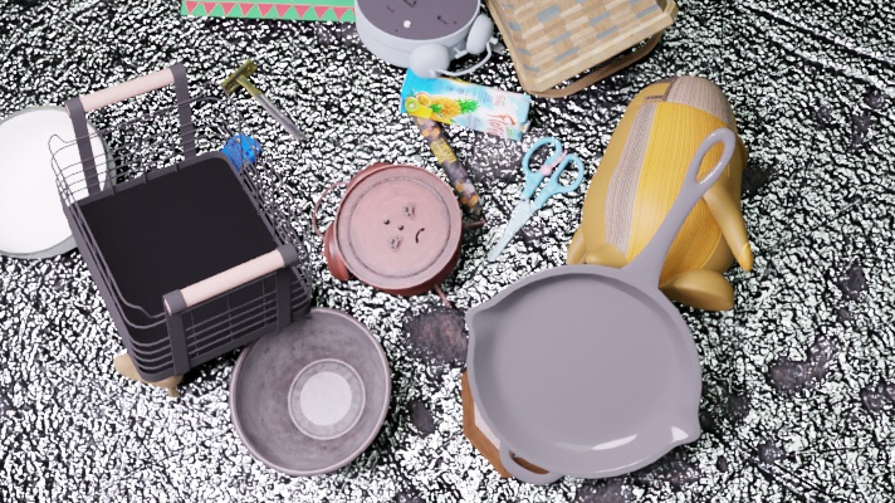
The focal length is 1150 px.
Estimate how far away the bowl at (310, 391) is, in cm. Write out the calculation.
Opposite edges: (311, 309), (311, 476)
Real size parallel to the image plane ≈ 15.0 cm
Size in pixels = 476 - 309 = 167 px
Distance from the camera = focal length · real size / size in pixels = 1150 · 15.0 / 167 = 103.3 cm
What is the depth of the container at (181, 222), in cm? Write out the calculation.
Opposite edges: (76, 97), (175, 393)
Real size parallel to the image plane ≈ 27.2 cm
Size in pixels = √((175 - 76)² + (393 - 97)²) = 312 px
Distance from the camera = focal length · real size / size in pixels = 1150 · 27.2 / 312 = 100.3 cm
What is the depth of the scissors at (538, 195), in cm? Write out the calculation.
Opposite edges: (486, 256), (585, 169)
Real size parallel to the image plane ≈ 12.7 cm
Size in pixels = √((585 - 486)² + (256 - 169)²) = 132 px
Distance from the camera = focal length · real size / size in pixels = 1150 · 12.7 / 132 = 110.6 cm
